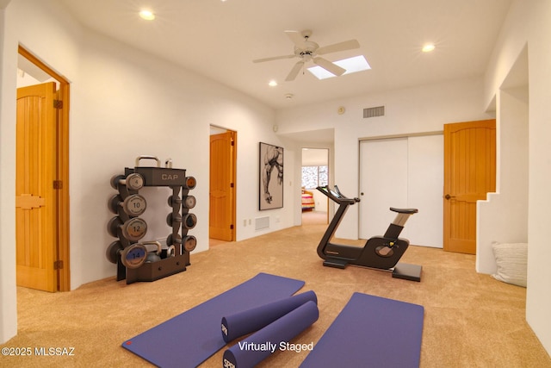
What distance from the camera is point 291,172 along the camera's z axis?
7145 millimetres

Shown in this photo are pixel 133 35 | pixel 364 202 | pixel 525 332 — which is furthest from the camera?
pixel 364 202

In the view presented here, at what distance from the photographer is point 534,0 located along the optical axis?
2.11 metres

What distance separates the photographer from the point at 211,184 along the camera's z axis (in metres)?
5.72

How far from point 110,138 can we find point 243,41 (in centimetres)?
211

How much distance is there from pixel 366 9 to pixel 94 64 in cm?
320

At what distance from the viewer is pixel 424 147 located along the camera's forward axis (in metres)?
5.08

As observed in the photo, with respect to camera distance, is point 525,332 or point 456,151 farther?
point 456,151

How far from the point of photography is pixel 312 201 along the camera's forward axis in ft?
38.6

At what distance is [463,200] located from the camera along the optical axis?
450 cm

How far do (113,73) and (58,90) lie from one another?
0.69 m

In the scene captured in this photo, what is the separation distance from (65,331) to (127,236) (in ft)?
3.50

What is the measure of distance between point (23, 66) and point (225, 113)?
2845 mm

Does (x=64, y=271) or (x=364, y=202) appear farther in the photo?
(x=364, y=202)

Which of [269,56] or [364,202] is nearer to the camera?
[269,56]

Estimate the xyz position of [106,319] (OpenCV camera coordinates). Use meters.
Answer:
(-1.43, 1.15, 2.23)

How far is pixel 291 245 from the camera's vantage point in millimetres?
5051

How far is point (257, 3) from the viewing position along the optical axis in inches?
108

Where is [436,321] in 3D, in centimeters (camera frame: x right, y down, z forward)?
(135, 115, 222)

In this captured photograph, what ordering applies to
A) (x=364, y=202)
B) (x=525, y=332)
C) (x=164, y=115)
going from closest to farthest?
1. (x=525, y=332)
2. (x=164, y=115)
3. (x=364, y=202)

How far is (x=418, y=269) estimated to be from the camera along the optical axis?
3430mm

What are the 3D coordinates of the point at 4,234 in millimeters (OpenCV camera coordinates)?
(-1915, 359, 1863)

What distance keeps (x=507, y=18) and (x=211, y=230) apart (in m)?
5.62
